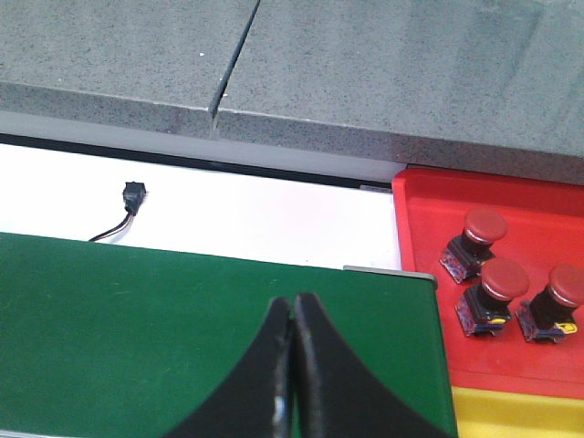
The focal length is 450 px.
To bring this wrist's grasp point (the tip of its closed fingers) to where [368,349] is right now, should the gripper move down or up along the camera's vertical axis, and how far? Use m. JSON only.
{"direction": "down", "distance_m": 0.070}

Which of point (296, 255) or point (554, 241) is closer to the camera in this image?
point (296, 255)

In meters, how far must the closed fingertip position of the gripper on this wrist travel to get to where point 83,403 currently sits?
0.236

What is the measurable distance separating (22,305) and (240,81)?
313 millimetres

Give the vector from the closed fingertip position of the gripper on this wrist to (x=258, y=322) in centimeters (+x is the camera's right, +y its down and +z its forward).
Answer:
(-2.6, 5.3, 21.9)

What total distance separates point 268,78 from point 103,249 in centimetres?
27.2

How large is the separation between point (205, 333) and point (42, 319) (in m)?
0.116

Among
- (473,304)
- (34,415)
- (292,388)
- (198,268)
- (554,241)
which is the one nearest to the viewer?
(292,388)

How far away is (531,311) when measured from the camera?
1.331 ft

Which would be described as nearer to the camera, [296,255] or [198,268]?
[198,268]

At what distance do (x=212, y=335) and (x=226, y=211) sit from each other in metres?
0.199

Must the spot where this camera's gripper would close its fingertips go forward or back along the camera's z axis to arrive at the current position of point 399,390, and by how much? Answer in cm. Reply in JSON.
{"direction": "forward", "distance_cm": 19.4}

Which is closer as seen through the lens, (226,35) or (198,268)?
(198,268)

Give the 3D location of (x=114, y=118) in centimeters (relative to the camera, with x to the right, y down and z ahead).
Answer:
(-19.0, -9.8, 49.1)

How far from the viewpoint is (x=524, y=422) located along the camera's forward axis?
14.16 inches

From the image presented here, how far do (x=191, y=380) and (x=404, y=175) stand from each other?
12.88 inches

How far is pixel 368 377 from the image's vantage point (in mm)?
76

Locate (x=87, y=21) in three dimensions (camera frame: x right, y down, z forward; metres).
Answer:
(-0.257, -0.238, 0.578)

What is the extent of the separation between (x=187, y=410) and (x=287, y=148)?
0.302m

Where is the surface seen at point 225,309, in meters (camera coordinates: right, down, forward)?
(-0.048, 0.077, 0.341)

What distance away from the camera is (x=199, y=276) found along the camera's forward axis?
14.10 inches

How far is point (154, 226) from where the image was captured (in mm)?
480

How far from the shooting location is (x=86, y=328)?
0.322m

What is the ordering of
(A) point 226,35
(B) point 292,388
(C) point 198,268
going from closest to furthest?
(B) point 292,388 → (C) point 198,268 → (A) point 226,35

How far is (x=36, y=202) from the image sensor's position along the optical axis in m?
0.491

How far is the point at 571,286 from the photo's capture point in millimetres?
367

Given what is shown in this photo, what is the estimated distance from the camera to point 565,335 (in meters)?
0.392
